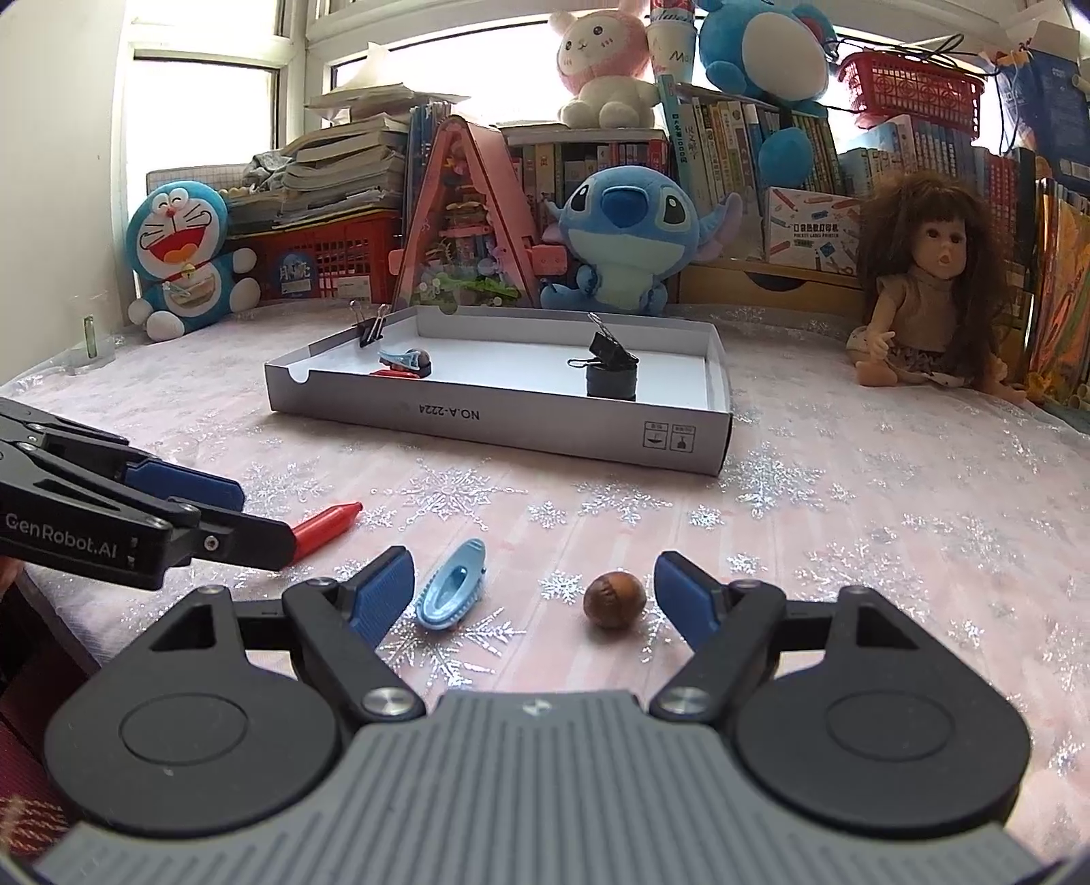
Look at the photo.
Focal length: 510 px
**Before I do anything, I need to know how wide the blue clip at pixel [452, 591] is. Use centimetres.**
1.8 cm

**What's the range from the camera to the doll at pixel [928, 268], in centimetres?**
38.4 cm

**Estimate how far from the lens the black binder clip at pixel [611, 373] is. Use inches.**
12.5 in

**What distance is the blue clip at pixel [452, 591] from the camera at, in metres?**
0.169 m

